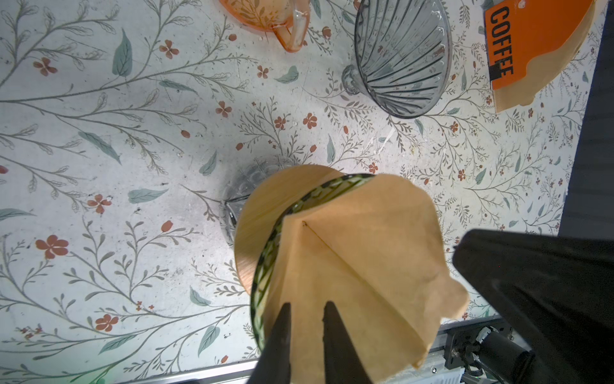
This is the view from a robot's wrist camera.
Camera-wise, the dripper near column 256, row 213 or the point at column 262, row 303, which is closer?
That would be the point at column 262, row 303.
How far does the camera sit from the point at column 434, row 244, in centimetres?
I'd say 10.8cm.
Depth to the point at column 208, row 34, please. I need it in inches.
The point at column 208, row 34 sits about 8.0in away.
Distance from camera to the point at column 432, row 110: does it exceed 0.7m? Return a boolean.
False
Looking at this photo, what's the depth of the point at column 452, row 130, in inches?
The depth is 13.3in.
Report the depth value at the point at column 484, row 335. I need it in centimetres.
Maybe 41.1cm.
